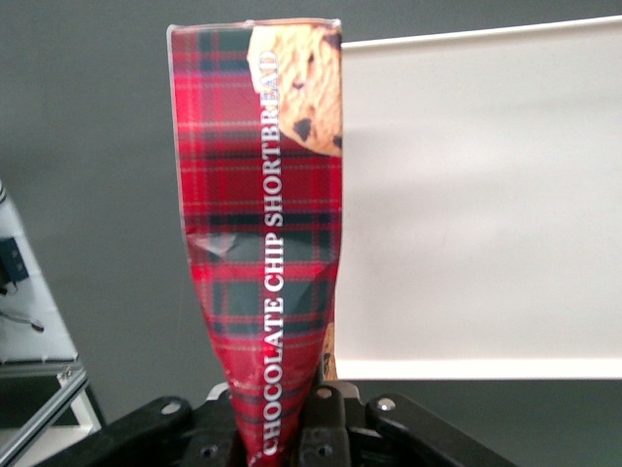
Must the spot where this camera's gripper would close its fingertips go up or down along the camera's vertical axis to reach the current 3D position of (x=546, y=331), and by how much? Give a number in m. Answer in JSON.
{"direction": "down", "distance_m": 0.029}

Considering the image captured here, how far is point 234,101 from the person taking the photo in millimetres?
83

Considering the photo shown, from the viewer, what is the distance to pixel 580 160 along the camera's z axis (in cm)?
27.9

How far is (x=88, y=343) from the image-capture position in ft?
1.28

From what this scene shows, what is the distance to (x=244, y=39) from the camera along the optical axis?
8.2cm

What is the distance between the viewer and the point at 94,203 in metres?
0.34

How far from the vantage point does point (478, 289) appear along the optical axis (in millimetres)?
322

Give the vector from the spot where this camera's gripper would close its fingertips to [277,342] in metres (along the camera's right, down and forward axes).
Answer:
(0.004, -0.029, -0.078)

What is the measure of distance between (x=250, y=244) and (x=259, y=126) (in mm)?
26

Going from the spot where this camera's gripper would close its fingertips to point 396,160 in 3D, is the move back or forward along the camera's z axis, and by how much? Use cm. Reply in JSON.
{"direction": "forward", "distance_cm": 12.9}

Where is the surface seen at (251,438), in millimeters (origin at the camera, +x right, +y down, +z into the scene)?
(-15, 48, 90)

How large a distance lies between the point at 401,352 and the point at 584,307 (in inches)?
6.24

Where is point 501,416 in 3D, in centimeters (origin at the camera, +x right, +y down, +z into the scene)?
(18.0, 17.1, 35.9)

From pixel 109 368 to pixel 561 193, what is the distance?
0.46m

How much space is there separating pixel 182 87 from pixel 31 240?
36.3 centimetres

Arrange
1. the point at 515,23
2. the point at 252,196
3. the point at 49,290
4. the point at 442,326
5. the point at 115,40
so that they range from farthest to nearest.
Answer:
the point at 49,290 > the point at 442,326 > the point at 115,40 > the point at 515,23 > the point at 252,196

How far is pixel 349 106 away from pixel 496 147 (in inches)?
4.51

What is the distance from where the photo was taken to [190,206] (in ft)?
0.28

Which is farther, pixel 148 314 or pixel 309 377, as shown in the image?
pixel 148 314

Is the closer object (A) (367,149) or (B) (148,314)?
(A) (367,149)

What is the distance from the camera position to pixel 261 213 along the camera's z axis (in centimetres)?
8.4

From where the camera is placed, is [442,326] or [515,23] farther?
[442,326]

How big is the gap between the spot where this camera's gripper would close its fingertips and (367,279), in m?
0.18

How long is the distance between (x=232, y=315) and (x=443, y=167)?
24.9cm

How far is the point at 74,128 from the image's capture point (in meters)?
0.31

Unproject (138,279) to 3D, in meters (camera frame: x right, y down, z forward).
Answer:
(-0.167, 0.039, 0.357)

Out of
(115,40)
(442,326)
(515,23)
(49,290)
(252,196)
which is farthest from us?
(49,290)
